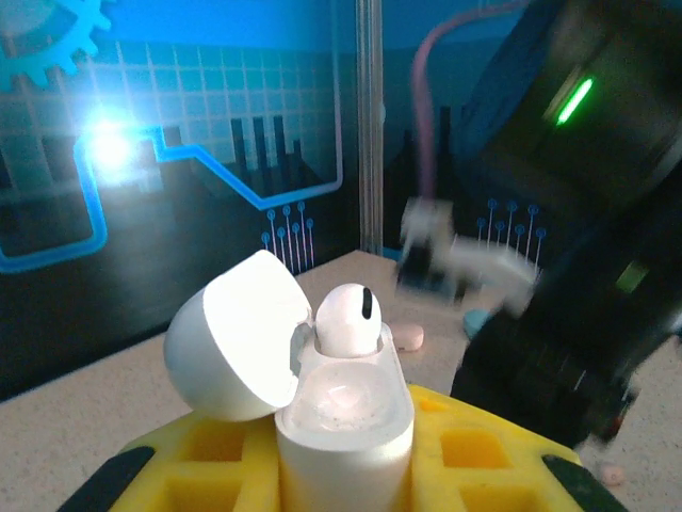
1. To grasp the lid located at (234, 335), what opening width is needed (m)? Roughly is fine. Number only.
0.02
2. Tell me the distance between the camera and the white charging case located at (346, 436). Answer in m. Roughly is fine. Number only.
0.06
